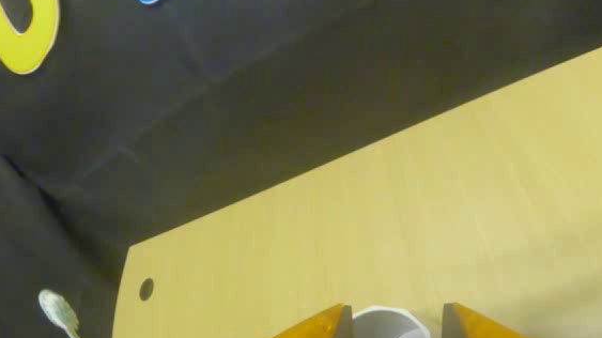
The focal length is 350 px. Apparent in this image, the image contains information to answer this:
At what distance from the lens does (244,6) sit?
0.410 metres

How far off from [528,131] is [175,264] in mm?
674

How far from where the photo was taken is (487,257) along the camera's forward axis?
28.8 cm

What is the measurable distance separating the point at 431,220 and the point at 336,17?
0.303 meters

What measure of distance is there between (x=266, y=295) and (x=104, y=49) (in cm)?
49.2

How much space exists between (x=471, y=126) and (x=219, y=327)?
493 millimetres

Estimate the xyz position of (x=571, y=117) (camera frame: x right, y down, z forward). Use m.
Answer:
(0.312, -0.075, 0.321)

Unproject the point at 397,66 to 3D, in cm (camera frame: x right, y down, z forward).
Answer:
(12.6, -16.0, 44.9)

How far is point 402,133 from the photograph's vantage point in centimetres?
50.3

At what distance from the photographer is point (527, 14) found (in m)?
0.359

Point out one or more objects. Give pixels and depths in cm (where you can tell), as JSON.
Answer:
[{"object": "light wooden table", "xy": [562, 219], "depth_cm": 26.0}, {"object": "toothbrush", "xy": [64, 320]}]

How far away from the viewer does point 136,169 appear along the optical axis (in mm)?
678

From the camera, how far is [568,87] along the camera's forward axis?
0.347 m

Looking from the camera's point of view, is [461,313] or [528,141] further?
[528,141]

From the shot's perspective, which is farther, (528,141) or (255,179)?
(255,179)

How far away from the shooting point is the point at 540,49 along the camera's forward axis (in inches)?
15.43

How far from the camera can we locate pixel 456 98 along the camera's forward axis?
0.470m

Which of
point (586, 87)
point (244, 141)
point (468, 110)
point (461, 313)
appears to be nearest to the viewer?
point (461, 313)
